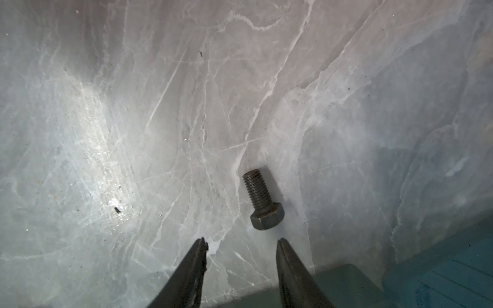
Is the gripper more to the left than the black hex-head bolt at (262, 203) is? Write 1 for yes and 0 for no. 1
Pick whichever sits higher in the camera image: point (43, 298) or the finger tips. the finger tips
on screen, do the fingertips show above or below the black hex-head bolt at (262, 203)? below
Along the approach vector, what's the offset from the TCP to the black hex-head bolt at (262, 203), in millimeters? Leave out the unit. 38
